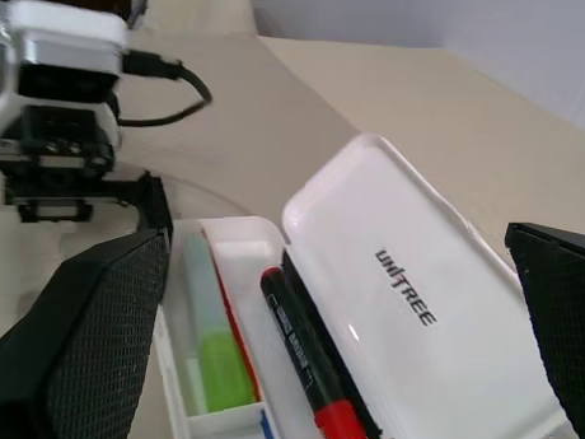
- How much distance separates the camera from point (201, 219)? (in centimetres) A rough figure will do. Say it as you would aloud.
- Thirty-five centimetres
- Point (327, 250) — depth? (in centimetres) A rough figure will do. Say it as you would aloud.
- Thirty-two centimetres
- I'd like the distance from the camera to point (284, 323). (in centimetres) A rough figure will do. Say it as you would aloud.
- Twenty-eight centimetres
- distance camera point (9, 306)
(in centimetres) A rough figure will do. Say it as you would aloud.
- Twenty-seven centimetres
